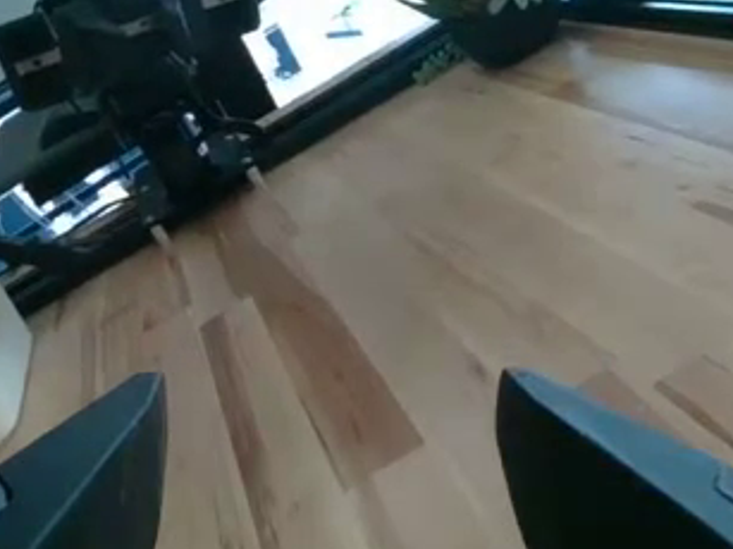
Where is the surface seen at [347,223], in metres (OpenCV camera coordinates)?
(-0.016, -0.037, 0.571)

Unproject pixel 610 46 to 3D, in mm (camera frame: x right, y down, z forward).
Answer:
(183, -174, 618)

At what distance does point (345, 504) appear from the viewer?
344 millimetres

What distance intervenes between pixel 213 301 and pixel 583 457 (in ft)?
1.633

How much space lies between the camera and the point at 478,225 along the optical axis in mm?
486

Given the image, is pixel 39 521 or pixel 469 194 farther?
pixel 469 194

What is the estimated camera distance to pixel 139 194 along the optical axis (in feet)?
2.549

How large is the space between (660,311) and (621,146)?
0.516ft

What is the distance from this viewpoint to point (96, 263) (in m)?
0.735

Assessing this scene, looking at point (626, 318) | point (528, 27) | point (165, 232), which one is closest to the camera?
point (626, 318)

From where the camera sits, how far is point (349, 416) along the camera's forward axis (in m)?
0.392

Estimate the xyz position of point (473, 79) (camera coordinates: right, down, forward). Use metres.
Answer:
(0.091, -0.169, 0.690)

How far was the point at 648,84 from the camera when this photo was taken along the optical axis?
536mm

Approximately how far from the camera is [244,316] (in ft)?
1.723

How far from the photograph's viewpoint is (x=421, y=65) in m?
0.763

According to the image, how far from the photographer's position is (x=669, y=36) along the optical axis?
58.6 cm

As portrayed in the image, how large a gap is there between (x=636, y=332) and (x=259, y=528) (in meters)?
0.190

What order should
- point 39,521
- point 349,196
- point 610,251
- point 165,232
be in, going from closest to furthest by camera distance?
point 39,521 < point 610,251 < point 349,196 < point 165,232

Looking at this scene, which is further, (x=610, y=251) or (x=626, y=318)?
(x=610, y=251)

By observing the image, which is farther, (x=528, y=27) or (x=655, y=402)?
(x=528, y=27)

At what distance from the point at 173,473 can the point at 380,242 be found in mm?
205

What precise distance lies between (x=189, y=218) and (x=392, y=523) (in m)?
0.471
